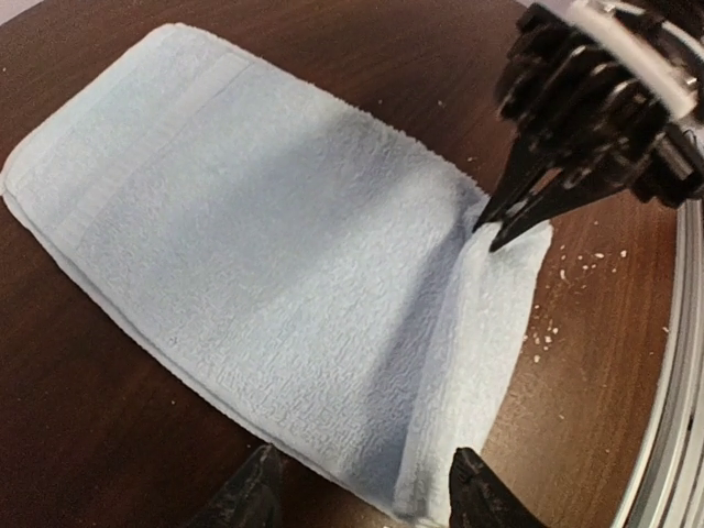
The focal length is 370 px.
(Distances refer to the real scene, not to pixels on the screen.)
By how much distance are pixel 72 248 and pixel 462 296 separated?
190 mm

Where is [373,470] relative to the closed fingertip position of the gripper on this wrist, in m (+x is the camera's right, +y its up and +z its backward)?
(0.004, -0.026, -0.043)

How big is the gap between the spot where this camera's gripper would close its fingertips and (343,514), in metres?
0.059

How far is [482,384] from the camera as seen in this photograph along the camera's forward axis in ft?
0.516

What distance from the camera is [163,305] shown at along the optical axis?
14.4 cm

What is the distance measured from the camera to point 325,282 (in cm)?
16.2

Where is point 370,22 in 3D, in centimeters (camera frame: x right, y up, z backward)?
(0.8, 23.2, -28.6)

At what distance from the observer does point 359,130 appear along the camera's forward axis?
19.7 centimetres

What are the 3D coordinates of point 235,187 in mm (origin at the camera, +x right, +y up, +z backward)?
(-61, 43, -170)

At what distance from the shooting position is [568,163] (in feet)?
0.214

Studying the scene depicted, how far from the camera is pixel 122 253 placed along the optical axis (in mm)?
147

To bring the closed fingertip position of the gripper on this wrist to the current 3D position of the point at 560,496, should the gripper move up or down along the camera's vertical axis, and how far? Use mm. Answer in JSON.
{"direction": "down", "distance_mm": 62}

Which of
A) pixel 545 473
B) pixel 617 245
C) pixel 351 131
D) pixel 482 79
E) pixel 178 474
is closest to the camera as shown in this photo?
pixel 178 474

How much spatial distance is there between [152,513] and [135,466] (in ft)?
0.067

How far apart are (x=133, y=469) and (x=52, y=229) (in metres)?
0.124

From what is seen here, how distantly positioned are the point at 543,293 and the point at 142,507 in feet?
0.754

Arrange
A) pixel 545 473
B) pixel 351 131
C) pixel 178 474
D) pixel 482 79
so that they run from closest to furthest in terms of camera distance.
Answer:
pixel 178 474 → pixel 545 473 → pixel 351 131 → pixel 482 79

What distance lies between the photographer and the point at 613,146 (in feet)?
0.189

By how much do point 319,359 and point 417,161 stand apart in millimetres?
117

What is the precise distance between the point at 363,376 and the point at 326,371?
16 mm

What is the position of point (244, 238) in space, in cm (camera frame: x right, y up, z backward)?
(-5.3, 1.7, -16.2)

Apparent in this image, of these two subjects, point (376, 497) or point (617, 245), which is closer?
point (376, 497)

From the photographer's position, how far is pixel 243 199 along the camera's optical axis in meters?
0.169

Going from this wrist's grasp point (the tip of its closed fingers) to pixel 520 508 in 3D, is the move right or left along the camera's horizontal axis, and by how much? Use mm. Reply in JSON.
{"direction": "right", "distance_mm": 31}

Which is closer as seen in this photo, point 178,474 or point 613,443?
point 178,474

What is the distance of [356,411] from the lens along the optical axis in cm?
14.4

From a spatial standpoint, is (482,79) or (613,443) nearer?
(613,443)
